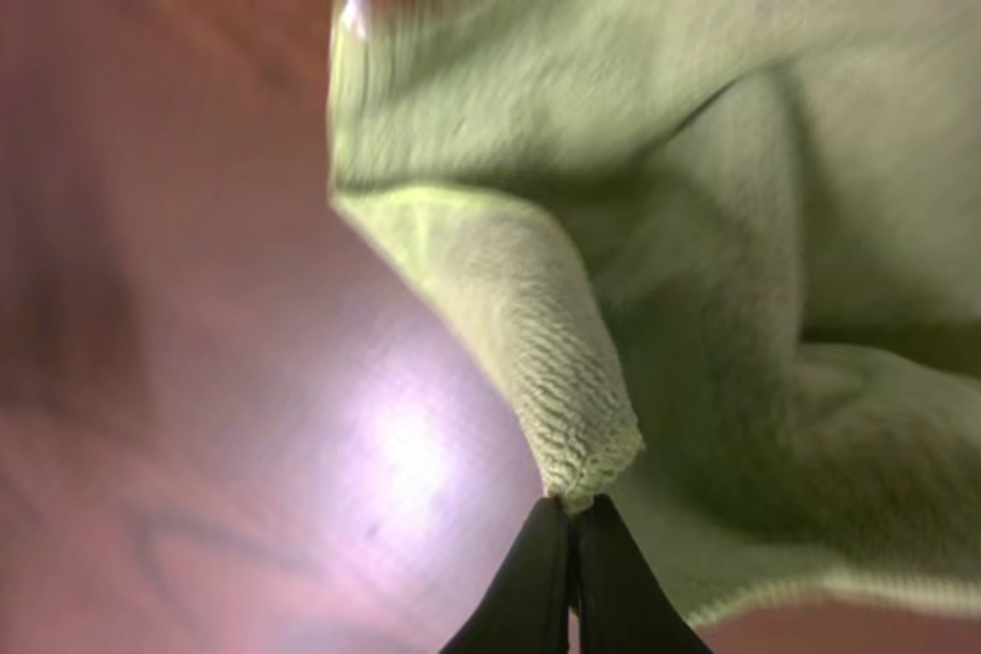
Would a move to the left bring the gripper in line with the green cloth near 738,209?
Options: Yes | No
No
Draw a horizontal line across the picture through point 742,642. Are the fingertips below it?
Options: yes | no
no
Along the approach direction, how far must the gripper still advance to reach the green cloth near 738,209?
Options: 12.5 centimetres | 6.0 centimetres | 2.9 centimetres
12.5 centimetres
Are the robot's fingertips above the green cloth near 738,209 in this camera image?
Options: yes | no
no
